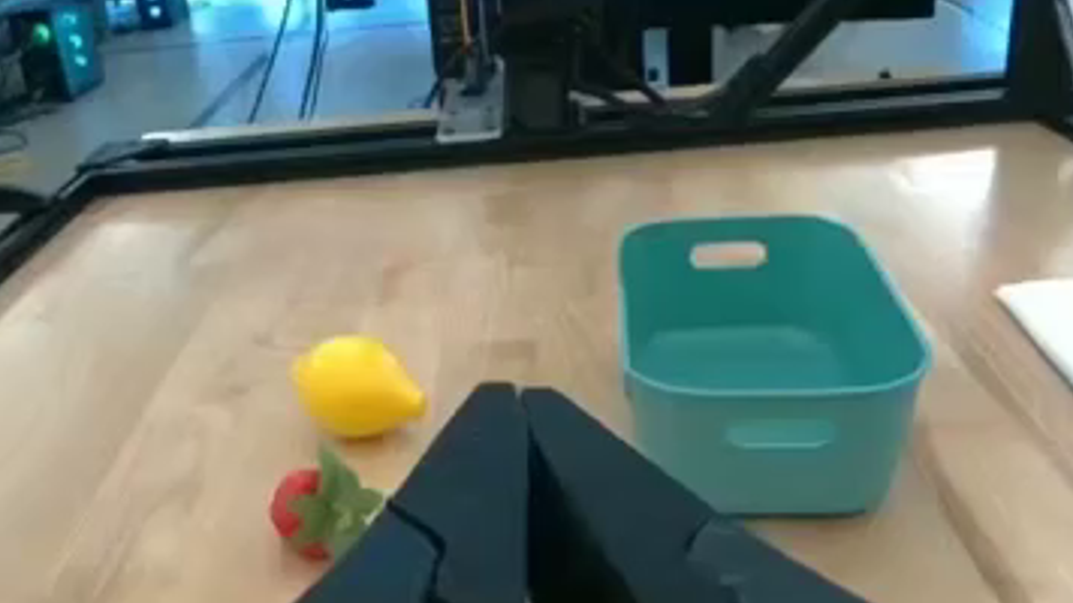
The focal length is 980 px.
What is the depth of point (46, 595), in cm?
35.3
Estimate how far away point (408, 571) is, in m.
0.066
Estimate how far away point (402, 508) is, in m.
0.076
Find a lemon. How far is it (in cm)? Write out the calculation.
Position in the image: (360, 396)
Edges: (322, 345), (386, 429)
Span in pixels = √((386 − 322)² + (429 − 345)²) = 106 px
Actual span ≈ 4.5 cm
Depth = focal length × actual span ÷ span in pixels = 980 × 4.5 ÷ 106 = 41.6 cm
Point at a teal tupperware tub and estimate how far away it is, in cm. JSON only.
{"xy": [776, 345], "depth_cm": 45.0}
